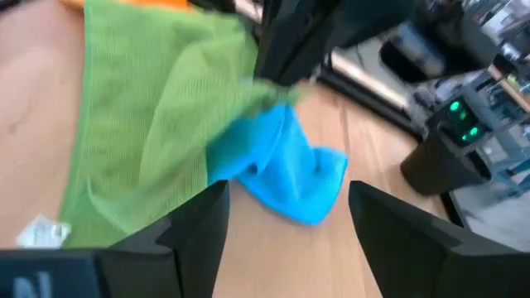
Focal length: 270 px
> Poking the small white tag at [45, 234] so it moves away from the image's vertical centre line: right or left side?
right
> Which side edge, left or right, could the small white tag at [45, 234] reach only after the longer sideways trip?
right
